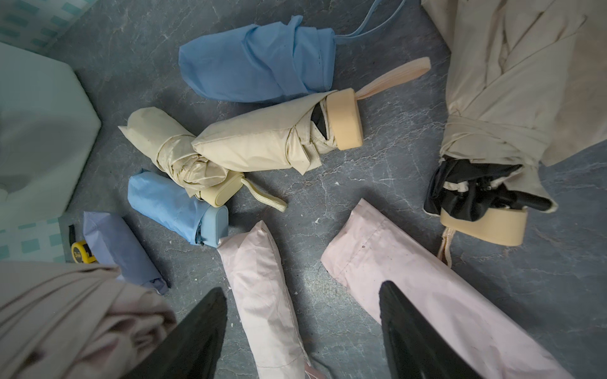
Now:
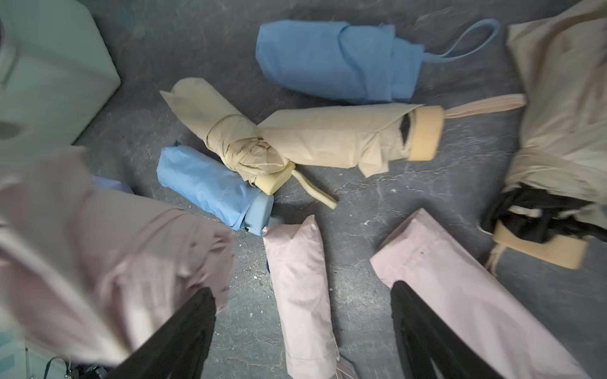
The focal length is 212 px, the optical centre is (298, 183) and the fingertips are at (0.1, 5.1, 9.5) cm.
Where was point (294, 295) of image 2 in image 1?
[249, 303]
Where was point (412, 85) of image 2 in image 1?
[326, 71]
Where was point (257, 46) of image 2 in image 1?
[180, 67]
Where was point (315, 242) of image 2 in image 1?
[264, 248]
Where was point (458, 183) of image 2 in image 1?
[398, 165]
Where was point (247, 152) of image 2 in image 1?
[189, 170]
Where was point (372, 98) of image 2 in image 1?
[289, 93]
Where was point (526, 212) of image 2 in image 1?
[456, 187]
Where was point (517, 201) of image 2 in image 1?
[445, 177]
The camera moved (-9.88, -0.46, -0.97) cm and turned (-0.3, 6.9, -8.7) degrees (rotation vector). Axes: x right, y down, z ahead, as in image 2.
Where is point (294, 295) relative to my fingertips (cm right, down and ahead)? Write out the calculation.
Same point in image 1: (249, 303)
Lens distortion: small
Corrected for the turn = (249, 303) rotated by (0.3, -6.9, 8.7) degrees = (203, 295)
Parallax in x = 203 − 294 = -91 px
Pixels from centre = 203 − 298 = -95 px
Depth = (focal length × move right − pixels from centre × move ahead) / parallax = (212 × (-9.88) − (-95) × (-0.97)) / (-91) = (-2094.56 − 92.15) / (-91) = -2186.71 / (-91) = 24.0 cm
Right of the camera ≈ -0.4 cm
Down from the camera ≈ 11.8 cm
From the fingertips = (right, down, depth) − fingertips = (-0.4, 11.8, 24.0) − (0.1, 5.1, 9.5) = (-0.5, 6.7, 14.5) cm
Would the fingertips close on that exact spot? no
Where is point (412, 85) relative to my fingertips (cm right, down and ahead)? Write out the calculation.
Same point in image 1: (326, 71)
Lens distortion: small
Corrected for the turn = (326, 71) rotated by (0.3, -6.9, 8.7) degrees = (317, 75)
Parallax in x = 317 − 412 = -95 px
Pixels from centre = 317 − 298 = 19 px
Depth = (focal length × move right − pixels from centre × move ahead) / parallax = (212 × (-9.88) − 19 × (-0.97)) / (-95) = (-2094.56 − (-18.43)) / (-95) = -2076.13 / (-95) = 21.9 cm
Right of the camera ≈ 11.8 cm
Down from the camera ≈ -9.4 cm
From the fingertips = (right, down, depth) − fingertips = (11.8, -9.4, 21.9) − (0.1, 5.1, 9.5) = (11.7, -14.5, 12.4) cm
Would the fingertips close on that exact spot? no
